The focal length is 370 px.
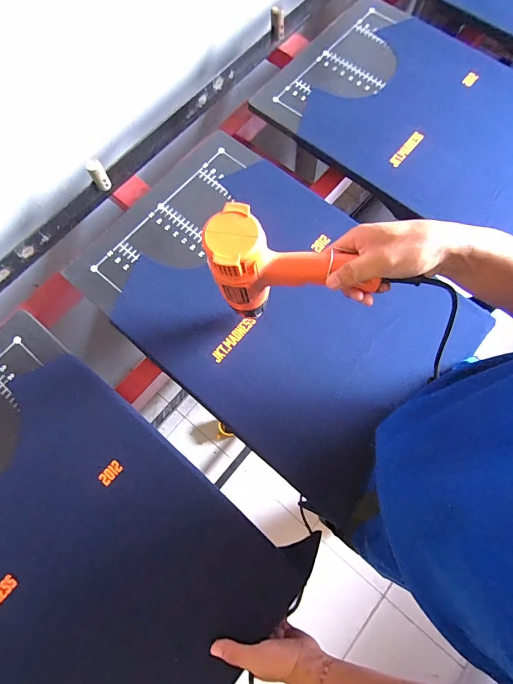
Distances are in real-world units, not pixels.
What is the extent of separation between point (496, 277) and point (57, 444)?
0.602 meters

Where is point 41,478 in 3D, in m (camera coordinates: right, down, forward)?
(-0.307, 0.195, 0.523)

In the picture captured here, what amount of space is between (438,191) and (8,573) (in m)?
0.892

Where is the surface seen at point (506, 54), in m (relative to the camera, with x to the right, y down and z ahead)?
(0.525, -0.605, 0.769)

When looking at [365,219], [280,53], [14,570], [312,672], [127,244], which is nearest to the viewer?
[312,672]

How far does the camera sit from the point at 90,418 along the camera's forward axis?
55.0 centimetres

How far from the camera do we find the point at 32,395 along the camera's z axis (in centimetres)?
56.4

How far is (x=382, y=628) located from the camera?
1137mm

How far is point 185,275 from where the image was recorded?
61.6 cm

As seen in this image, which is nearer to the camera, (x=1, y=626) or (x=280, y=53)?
(x=1, y=626)

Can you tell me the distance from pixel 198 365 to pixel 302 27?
0.793 meters

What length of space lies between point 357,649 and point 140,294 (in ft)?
3.971

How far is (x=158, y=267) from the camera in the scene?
61.9cm

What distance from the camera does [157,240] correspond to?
633mm

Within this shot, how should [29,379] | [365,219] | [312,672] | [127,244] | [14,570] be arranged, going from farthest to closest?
[365,219] → [127,244] → [29,379] → [14,570] → [312,672]

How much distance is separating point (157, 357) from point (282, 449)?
0.238 m

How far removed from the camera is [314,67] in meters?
0.750

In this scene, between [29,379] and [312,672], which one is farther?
[29,379]

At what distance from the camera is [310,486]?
20.36 inches

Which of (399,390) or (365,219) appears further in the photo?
(365,219)

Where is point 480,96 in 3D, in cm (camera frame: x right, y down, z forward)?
(44.1, -48.3, 72.0)

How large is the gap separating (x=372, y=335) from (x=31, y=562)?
0.580m

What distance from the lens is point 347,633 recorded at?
4.108 ft
